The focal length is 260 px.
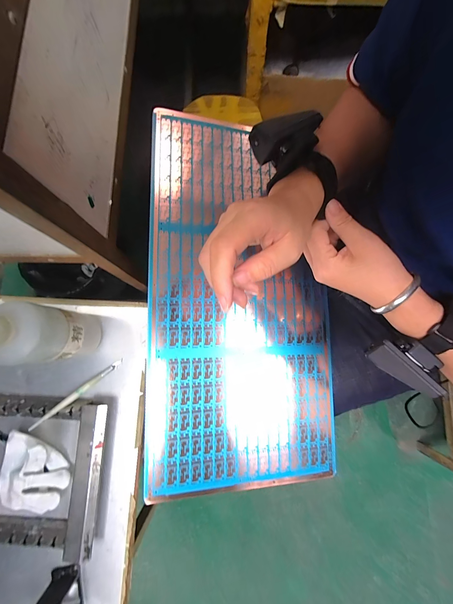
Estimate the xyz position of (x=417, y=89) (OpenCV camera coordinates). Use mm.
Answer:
(146, -163, 197)

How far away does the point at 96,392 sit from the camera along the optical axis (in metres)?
0.403

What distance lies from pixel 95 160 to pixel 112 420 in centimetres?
36.4

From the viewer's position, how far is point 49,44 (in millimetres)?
215

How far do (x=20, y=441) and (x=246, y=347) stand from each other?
1.144 feet

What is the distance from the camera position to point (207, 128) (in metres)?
0.361

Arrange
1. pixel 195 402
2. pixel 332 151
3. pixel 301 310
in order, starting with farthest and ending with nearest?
pixel 301 310, pixel 195 402, pixel 332 151

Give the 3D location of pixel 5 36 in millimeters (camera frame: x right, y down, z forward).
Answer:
(-149, -179, 173)

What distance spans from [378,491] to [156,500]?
2.874 ft

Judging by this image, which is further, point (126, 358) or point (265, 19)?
point (265, 19)

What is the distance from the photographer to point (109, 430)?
0.397 metres

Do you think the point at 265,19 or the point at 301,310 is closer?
the point at 301,310

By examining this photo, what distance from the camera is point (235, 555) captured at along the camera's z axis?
797 millimetres

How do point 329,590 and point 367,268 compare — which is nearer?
point 367,268

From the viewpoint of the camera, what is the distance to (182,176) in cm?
34.4

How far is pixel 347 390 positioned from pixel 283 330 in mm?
128

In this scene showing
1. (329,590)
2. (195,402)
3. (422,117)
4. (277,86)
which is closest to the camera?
(422,117)

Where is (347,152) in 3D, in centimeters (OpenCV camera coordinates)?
(12.6, -15.6, 26.9)

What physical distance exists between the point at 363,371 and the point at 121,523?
412mm

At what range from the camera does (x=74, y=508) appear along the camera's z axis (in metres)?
0.351

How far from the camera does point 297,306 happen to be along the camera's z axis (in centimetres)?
36.5

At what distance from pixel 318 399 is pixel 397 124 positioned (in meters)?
0.315

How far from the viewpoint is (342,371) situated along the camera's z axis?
0.364m
